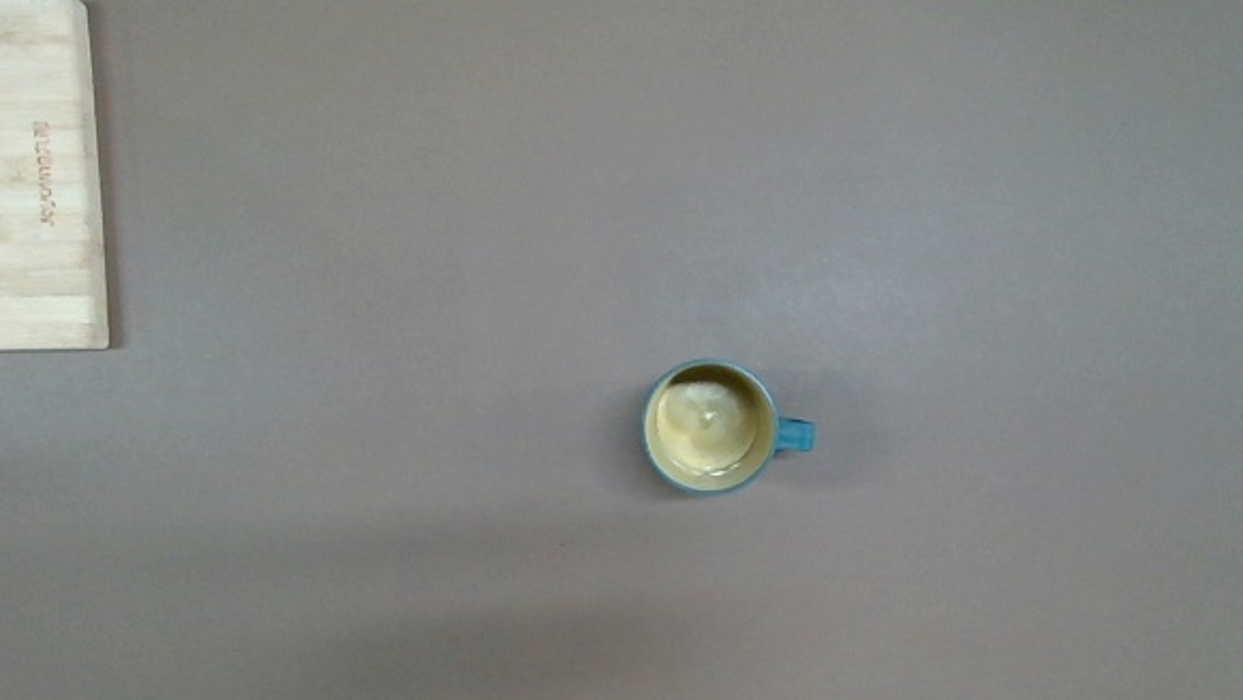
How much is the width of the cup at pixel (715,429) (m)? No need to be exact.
0.09 m
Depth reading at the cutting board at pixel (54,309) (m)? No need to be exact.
0.57 m
